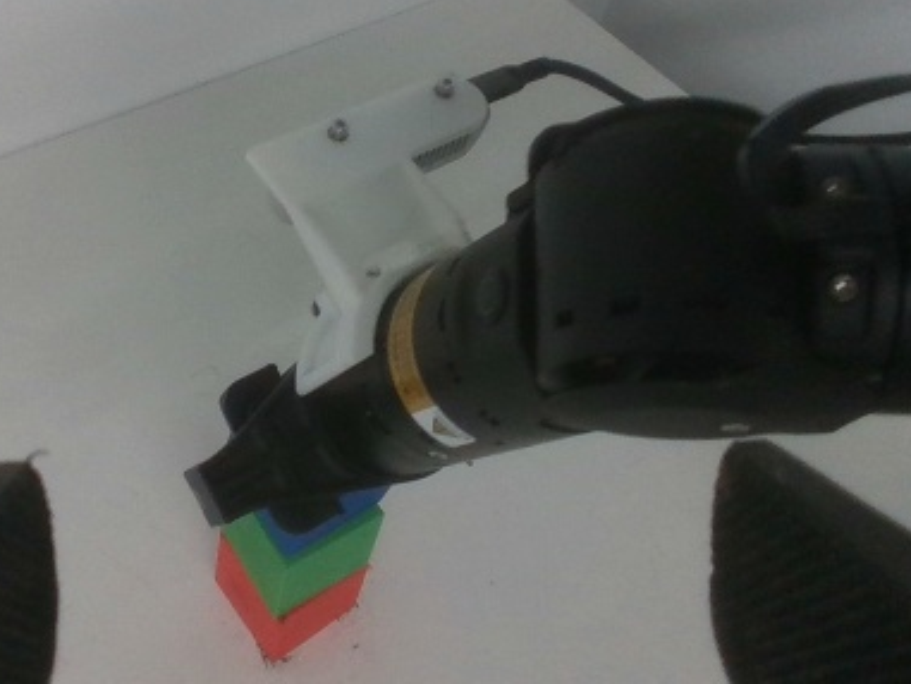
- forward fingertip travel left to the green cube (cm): 25.6
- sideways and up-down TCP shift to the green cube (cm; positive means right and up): (-2.4, -20.2)
